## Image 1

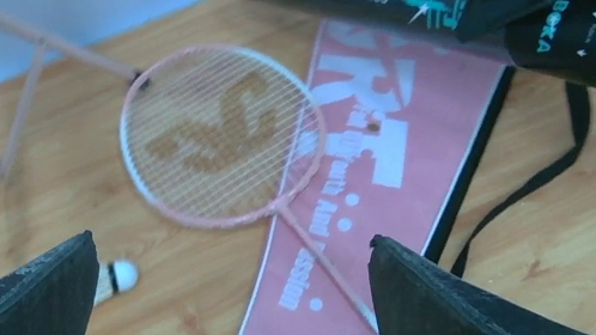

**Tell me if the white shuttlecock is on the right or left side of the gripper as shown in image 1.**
left

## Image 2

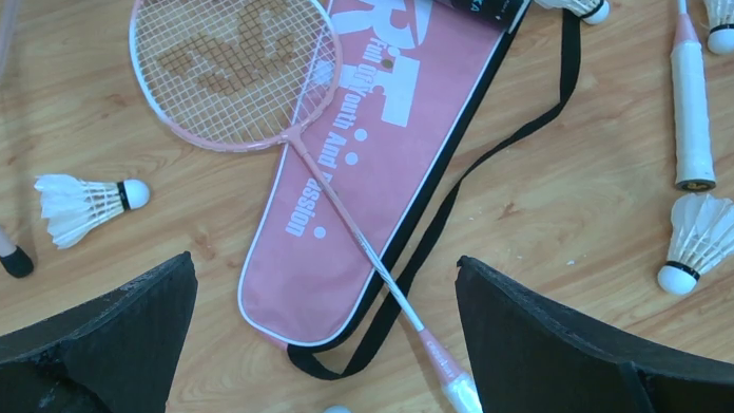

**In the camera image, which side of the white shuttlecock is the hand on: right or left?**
left

